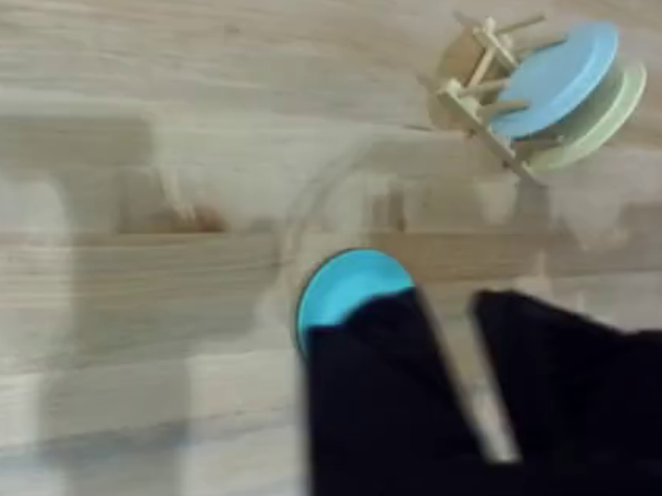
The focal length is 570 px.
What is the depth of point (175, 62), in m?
0.400
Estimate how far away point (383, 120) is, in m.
0.480
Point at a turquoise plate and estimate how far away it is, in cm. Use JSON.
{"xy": [345, 287], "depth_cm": 47.0}
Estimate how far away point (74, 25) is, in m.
0.369
